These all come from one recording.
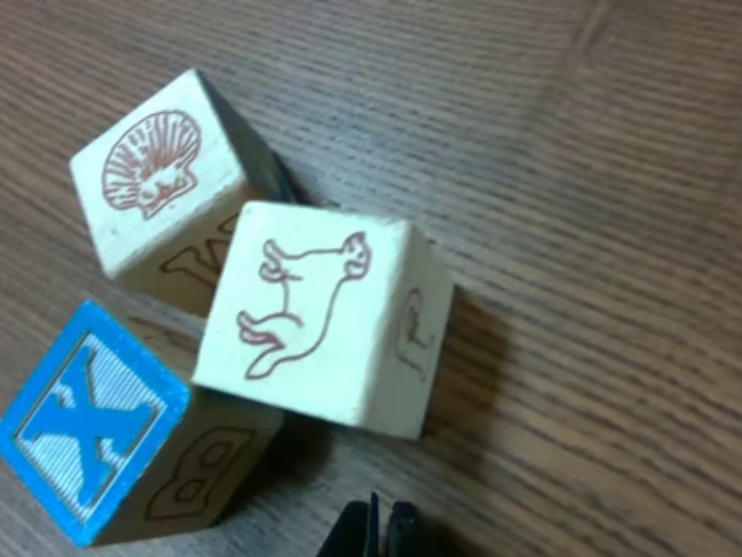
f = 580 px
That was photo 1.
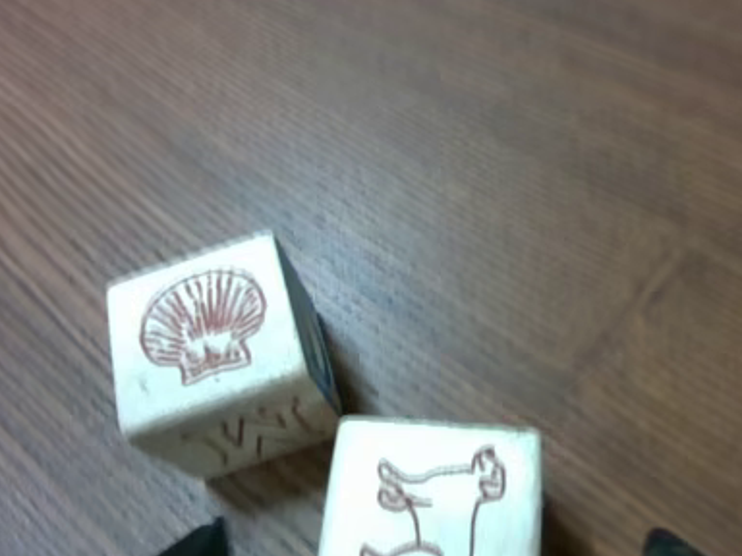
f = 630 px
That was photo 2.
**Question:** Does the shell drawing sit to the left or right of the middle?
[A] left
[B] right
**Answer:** A

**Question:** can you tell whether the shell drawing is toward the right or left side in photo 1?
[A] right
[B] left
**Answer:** B

